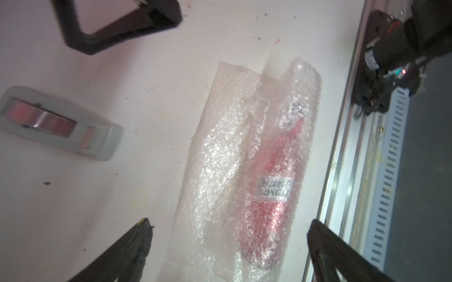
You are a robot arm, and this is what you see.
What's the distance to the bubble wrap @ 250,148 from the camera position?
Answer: 0.245 m
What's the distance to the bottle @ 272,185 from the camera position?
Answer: 0.201 m
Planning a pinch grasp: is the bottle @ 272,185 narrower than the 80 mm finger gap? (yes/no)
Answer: yes
